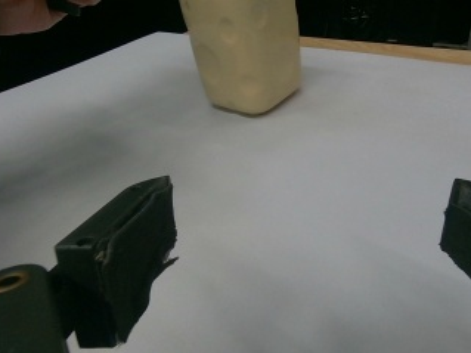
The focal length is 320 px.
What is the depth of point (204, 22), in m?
0.268
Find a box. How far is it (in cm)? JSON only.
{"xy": [245, 56], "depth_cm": 27.0}
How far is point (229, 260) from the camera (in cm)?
18.6
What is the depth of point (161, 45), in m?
0.557
